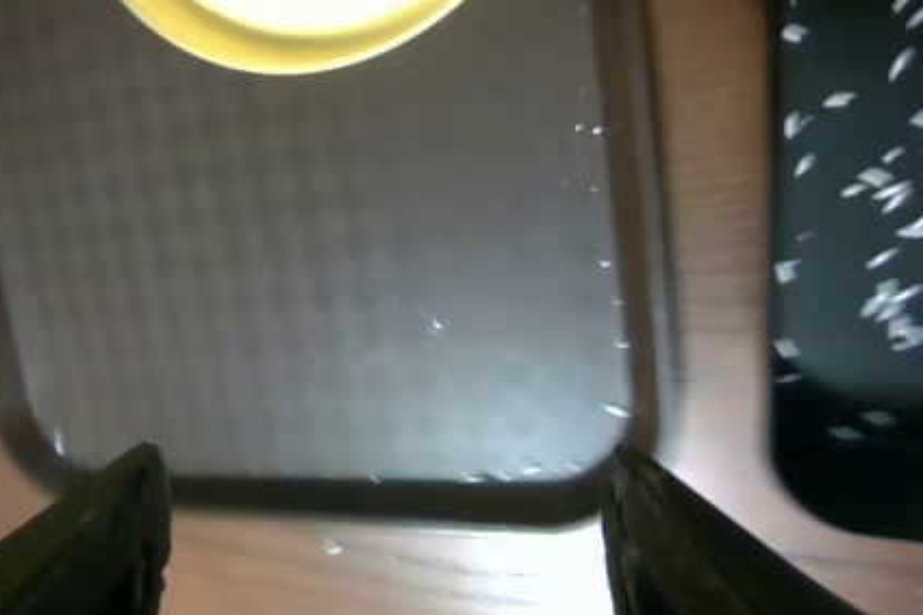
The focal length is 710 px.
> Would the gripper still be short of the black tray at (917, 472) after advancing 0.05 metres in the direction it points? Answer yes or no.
Yes
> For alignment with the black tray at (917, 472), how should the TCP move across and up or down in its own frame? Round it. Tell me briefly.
Go 0.16 metres to the right and 0.08 metres down.
